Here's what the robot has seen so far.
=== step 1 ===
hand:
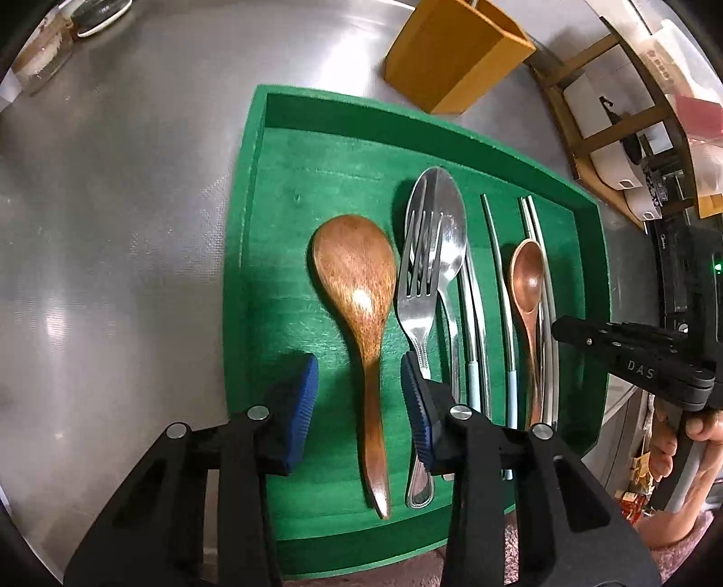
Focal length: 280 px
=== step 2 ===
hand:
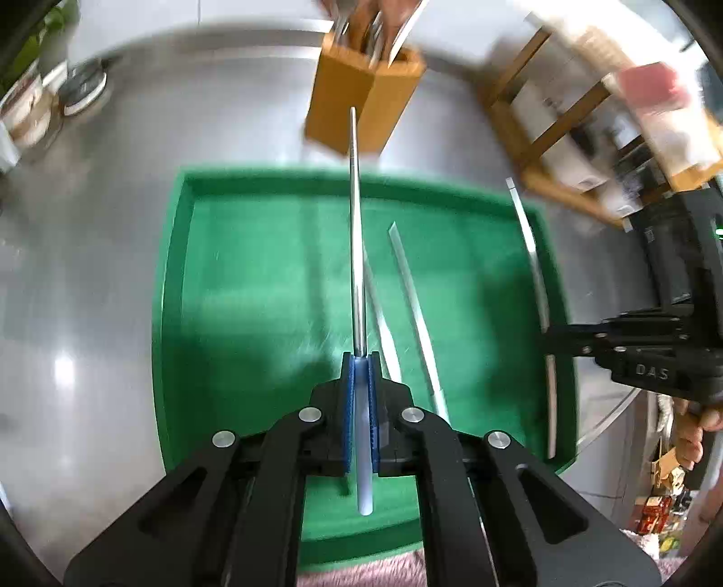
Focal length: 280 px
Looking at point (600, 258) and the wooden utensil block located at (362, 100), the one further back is point (600, 258).
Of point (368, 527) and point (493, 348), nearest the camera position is point (368, 527).
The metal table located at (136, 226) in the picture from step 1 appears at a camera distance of 11.7 cm.
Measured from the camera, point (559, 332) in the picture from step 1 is 17.7 cm away.
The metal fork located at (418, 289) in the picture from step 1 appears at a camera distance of 14.9 cm.
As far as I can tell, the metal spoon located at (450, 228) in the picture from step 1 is 15.1 cm from the camera.
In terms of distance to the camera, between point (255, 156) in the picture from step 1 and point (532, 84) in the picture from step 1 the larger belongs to point (532, 84) in the picture from step 1.
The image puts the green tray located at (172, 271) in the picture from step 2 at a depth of 13.8 cm.
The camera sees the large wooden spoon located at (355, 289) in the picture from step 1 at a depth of 11.0 cm.
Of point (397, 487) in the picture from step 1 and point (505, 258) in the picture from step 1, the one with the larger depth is point (505, 258) in the picture from step 1.
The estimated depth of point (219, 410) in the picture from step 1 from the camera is 12.5 cm.
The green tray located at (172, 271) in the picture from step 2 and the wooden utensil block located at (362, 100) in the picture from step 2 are 16.8 cm apart.
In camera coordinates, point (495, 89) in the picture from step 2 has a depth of 31.3 cm.
